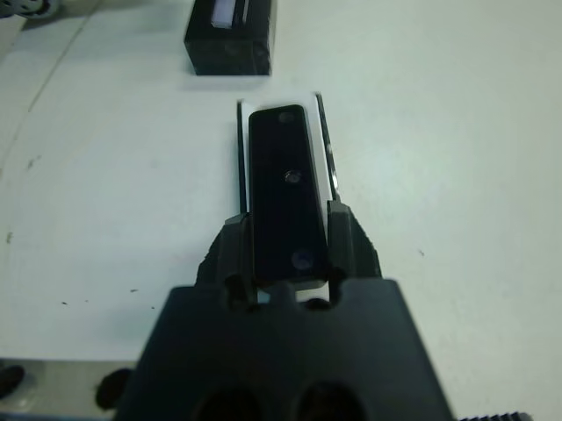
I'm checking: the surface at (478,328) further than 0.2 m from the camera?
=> No
